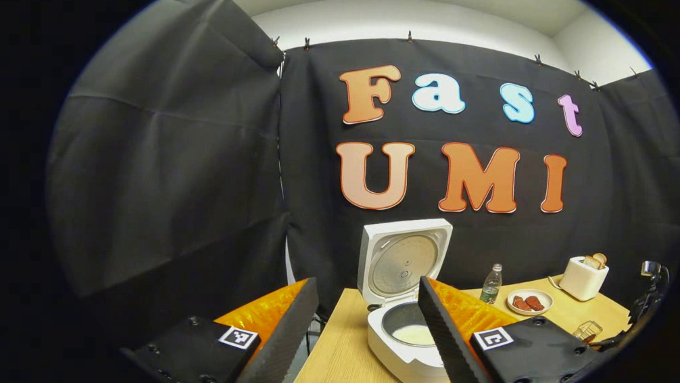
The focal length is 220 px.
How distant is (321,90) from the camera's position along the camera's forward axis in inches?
38.92

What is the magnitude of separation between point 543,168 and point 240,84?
1.37m

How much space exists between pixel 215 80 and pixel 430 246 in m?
0.90

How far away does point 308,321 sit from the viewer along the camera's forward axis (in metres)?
0.12

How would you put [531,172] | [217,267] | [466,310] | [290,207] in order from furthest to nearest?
[290,207] > [531,172] > [217,267] > [466,310]

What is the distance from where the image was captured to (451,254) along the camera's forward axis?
0.79 metres

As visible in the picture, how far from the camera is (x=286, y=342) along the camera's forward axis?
0.08 metres

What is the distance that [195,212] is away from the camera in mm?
522

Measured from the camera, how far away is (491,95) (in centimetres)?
71.8

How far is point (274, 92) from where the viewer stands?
3.239 ft

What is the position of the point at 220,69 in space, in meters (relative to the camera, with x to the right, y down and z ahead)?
(-0.460, -0.498, 0.581)

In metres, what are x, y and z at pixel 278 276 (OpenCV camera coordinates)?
(-0.302, 0.449, 0.921)

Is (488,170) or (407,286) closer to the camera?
(407,286)

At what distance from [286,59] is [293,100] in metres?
0.33

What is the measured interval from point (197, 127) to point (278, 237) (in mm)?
644

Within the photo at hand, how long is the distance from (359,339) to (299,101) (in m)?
1.17

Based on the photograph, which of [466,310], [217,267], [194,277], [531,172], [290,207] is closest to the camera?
[466,310]

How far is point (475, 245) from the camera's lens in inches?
29.61

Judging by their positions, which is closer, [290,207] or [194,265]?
[194,265]

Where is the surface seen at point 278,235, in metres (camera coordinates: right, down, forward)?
(-0.290, 0.229, 0.968)

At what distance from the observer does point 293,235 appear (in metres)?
1.04

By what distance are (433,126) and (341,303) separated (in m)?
0.91

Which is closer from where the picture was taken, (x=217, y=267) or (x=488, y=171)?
(x=217, y=267)
